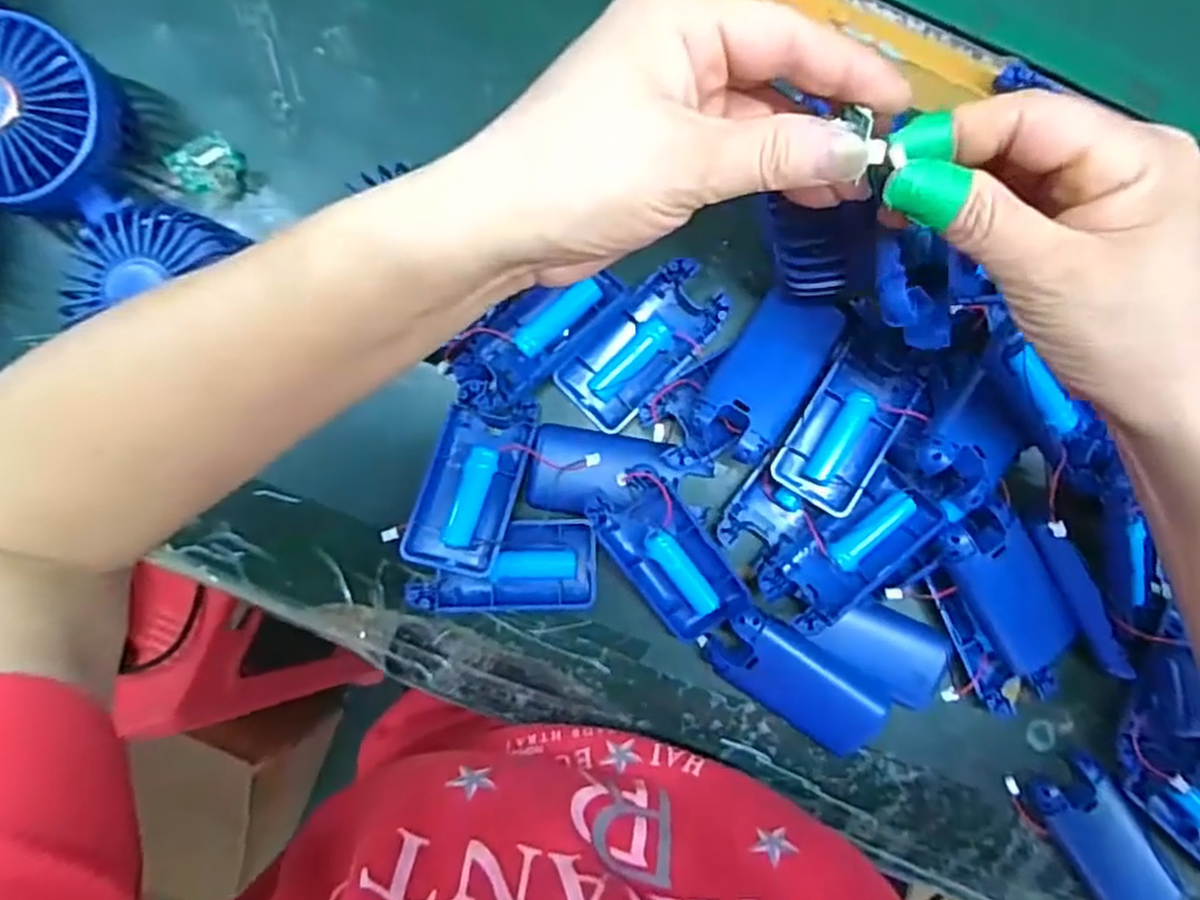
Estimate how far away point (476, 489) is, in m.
0.344
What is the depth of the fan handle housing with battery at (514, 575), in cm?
36.6
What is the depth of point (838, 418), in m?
0.353
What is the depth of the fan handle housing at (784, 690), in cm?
36.9
